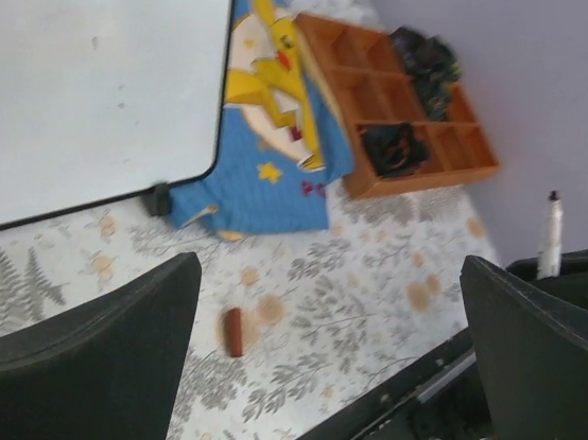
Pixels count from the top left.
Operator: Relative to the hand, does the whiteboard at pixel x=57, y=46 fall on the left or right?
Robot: left
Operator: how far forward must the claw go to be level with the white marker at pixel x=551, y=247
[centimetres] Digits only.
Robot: 5.1
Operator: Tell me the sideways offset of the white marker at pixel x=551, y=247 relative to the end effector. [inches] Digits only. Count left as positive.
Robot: -4.3
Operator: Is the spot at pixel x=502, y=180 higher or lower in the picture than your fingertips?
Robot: Higher.
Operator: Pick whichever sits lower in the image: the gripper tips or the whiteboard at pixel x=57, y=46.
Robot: The gripper tips.
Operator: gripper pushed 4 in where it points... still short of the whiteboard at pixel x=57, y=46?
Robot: Yes.
